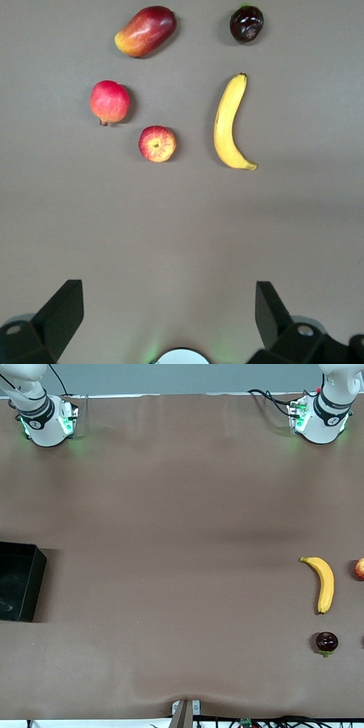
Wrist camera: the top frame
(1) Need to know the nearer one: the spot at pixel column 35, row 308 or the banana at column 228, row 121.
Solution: banana at column 228, row 121
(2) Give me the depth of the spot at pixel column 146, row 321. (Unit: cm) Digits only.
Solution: 71.9
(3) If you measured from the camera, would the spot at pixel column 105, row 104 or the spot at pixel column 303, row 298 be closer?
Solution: spot at pixel column 105, row 104
